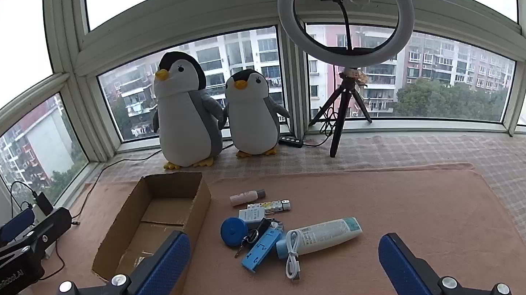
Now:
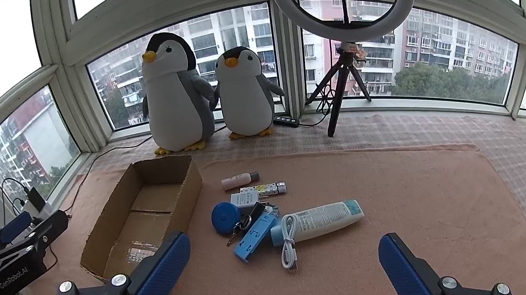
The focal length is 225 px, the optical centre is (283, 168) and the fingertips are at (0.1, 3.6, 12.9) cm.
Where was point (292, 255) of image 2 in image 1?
[295, 267]
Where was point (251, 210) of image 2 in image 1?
[258, 225]
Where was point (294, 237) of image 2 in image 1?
[297, 251]
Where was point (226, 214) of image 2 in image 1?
[234, 229]
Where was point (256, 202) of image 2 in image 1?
[263, 218]
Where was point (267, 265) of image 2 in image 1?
[272, 276]
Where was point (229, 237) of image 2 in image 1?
[237, 249]
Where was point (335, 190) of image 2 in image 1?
[335, 208]
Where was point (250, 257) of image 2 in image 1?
[257, 268]
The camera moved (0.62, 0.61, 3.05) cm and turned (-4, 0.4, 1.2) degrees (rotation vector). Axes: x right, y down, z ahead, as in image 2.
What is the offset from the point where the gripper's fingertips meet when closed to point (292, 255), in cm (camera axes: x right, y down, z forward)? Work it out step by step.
Same point in image 1: (295, 267)
Lens distortion: small
Corrected for the turn = (295, 267) rotated by (4, -0.4, -1.2) degrees = (295, 249)
Parallax in y = 249 − 255 = -6 px, too small to triangulate
Depth ≈ 27.6 cm
Right of the camera ≈ 1.1 cm
Down from the camera ≈ 11.3 cm
From the fingertips = (right, down, depth) − fingertips = (1.1, 11.3, 27.6) − (0.1, 3.6, 12.9) = (1.0, 7.7, 14.7) cm
Between the fingers? no
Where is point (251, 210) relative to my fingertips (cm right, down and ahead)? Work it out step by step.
Same point in image 1: (258, 225)
Lens distortion: small
Corrected for the turn = (258, 225) rotated by (4, -0.4, -1.2) degrees = (258, 209)
Parallax in x = 258 − 251 = 7 px, too small to triangulate
Depth ≈ 35.5 cm
Right of the camera ≈ -5.2 cm
Down from the camera ≈ 6.7 cm
From the fingertips = (right, down, depth) − fingertips = (-5.2, 6.7, 35.5) − (0.1, 3.6, 12.9) = (-5.3, 3.1, 22.6) cm
Between the fingers? no
